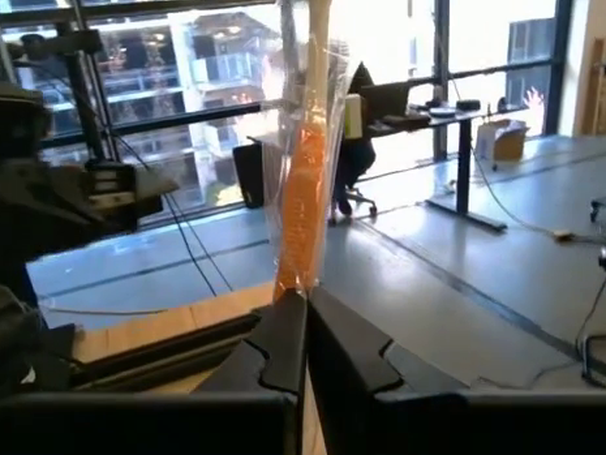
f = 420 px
**Question:** How far into the scene is the spot at column 352, row 194, counting from the camera?
**Answer:** 11.6 ft.

**Question:** What's the camera depth reading for the spot at column 164, row 120?
**Answer:** 11.3 ft.

**Question:** Depth-wise, which is further back, the spot at column 425, row 226 or the spot at column 597, row 386?
**Answer:** The spot at column 425, row 226.

**Question:** Work out how far the spot at column 439, row 222 is from the camera's viewpoint.
**Answer:** 10.5 ft.

**Question:** What's nearer the camera in this picture, the spot at column 209, row 60 or the spot at column 566, row 48?
**Answer:** The spot at column 209, row 60.

**Question:** how far the spot at column 597, row 386 from the spot at column 566, row 48
**Answer:** 14.9 ft.

